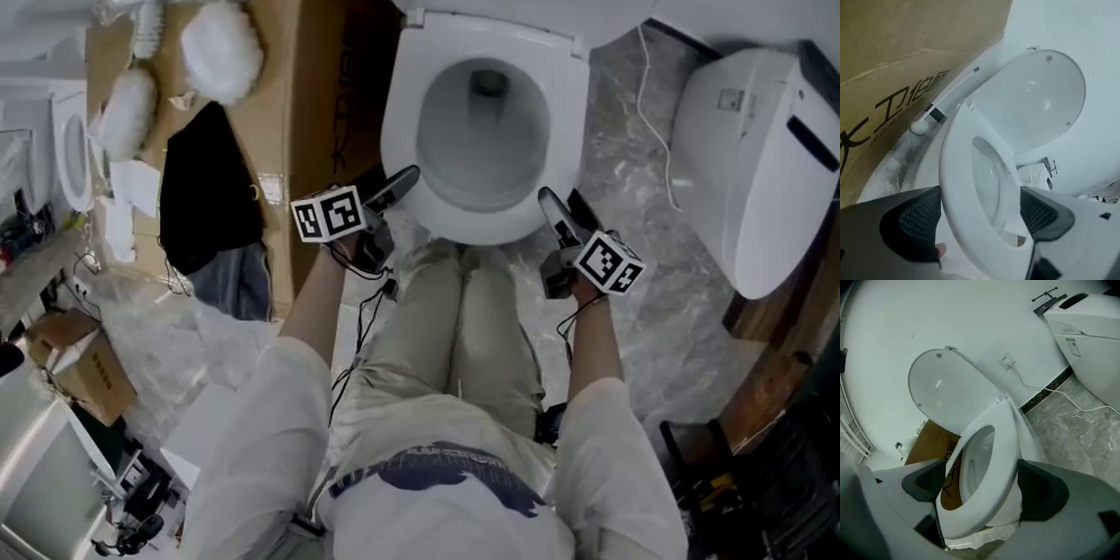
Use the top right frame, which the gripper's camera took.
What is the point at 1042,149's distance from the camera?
786 mm

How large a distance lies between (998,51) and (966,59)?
0.205 metres

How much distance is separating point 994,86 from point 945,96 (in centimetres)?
40.2

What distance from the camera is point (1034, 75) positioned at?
25.3 cm

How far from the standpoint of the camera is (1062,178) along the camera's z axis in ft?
3.540

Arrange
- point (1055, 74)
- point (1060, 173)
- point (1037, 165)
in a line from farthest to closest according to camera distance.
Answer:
point (1060, 173)
point (1037, 165)
point (1055, 74)

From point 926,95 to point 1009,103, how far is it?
0.271m

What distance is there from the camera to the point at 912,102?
0.209 metres

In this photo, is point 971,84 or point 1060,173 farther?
point 1060,173

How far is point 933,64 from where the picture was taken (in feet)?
0.481

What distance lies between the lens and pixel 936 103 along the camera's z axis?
0.611 meters

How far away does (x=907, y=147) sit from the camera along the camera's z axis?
501mm

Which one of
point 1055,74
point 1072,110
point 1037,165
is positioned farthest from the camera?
point 1037,165

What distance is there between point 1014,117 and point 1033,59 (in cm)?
19.7

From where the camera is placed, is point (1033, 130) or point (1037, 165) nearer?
point (1033, 130)

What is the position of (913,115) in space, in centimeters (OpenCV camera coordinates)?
(-27.1, -10.0, 36.3)

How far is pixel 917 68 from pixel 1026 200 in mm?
202

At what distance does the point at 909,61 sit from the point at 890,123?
0.152 m

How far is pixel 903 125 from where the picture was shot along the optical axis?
0.334 meters

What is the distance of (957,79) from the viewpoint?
50.2cm

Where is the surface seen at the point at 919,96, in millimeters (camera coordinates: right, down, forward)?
(-161, -116, 237)

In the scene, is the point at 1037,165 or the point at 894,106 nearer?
the point at 894,106

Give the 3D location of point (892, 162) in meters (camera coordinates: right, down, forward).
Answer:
(-0.442, 0.113, 0.413)
